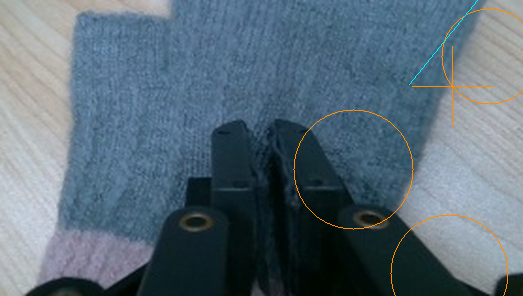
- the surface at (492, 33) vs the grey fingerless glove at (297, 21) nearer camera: grey fingerless glove at (297, 21)
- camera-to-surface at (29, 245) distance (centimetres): 11.2
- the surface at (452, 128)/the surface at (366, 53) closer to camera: surface at (366, 53)
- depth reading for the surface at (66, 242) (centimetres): 11.3
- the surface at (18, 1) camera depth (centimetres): 13.0
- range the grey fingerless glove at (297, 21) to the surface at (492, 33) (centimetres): 6.5
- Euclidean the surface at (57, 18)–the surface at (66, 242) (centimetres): 7.3
